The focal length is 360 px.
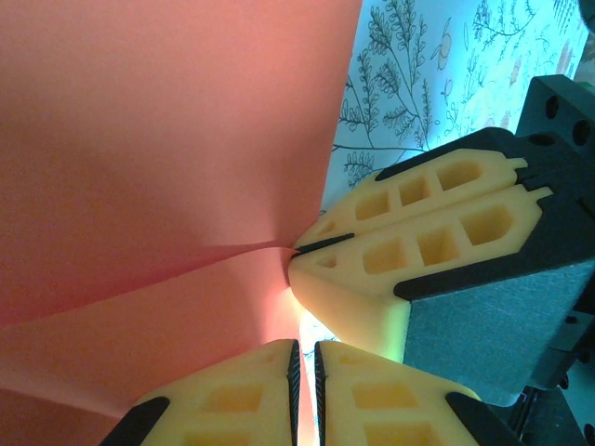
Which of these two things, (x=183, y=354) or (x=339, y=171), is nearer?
(x=183, y=354)

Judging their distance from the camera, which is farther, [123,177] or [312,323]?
[312,323]

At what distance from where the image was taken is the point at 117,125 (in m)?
0.060

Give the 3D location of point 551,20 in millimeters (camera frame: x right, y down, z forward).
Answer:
(191, -154, 273)

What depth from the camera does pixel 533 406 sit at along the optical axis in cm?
36.9

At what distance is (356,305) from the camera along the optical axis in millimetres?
85

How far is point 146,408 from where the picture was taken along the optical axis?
6.1cm

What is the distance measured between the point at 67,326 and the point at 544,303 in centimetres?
9.0

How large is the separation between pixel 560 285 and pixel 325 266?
52 mm

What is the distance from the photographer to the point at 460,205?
8.8 cm

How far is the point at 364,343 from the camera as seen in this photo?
9.1 cm

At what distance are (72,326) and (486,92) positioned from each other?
0.223 m

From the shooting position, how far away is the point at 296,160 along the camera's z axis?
0.097 meters

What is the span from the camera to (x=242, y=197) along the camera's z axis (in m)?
0.087

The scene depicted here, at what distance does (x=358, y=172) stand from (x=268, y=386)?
78 millimetres

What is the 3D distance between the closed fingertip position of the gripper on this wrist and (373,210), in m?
0.046

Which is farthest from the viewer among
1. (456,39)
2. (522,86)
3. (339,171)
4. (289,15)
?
(522,86)

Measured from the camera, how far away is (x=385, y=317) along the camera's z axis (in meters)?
0.078

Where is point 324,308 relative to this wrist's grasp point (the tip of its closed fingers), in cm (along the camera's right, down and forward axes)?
(0.5, -1.1, 0.4)

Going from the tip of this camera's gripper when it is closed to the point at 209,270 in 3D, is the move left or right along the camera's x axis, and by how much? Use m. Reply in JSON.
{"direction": "left", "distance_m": 0.023}

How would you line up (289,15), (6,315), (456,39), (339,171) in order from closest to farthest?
(6,315), (289,15), (339,171), (456,39)

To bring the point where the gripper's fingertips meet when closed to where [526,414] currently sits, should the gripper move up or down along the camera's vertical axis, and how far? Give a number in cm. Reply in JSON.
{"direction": "down", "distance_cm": 16.2}

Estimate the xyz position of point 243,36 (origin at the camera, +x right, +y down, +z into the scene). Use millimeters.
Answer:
(-12, -38, 74)

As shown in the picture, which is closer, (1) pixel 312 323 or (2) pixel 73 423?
(2) pixel 73 423

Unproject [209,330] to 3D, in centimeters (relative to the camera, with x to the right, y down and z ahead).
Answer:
(-2.3, 2.7, 9.0)

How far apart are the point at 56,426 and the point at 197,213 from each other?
4.7cm

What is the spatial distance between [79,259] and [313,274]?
53 millimetres
